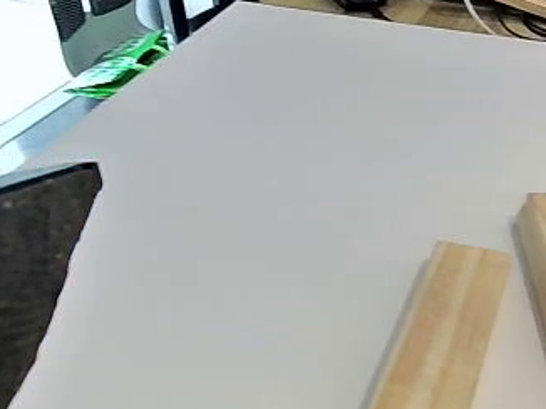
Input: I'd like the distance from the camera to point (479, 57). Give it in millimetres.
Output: I'd say 408 mm.
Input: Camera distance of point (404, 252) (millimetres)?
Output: 276 mm.
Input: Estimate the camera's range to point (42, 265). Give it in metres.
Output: It's roughly 0.08 m from the lens.
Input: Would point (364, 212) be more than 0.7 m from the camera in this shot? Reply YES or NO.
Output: NO
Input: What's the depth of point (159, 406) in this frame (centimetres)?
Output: It's 24 cm away.
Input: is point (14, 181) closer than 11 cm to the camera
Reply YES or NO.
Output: YES
